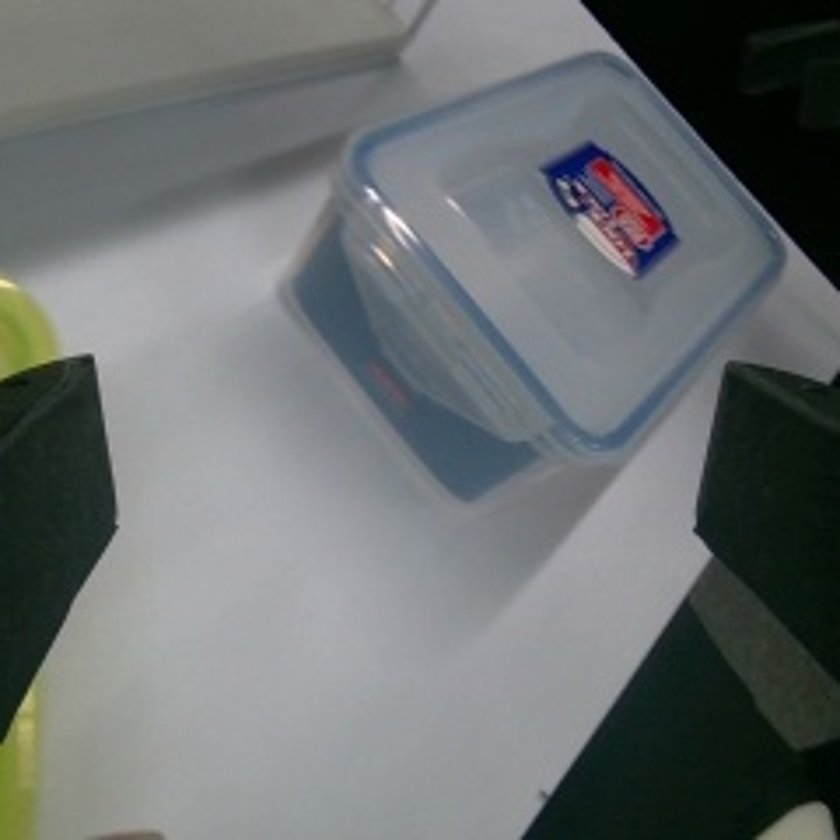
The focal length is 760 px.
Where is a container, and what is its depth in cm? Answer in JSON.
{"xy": [565, 250], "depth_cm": 24.3}
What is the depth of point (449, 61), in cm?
39.8
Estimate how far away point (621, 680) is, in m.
0.267
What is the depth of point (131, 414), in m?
0.228
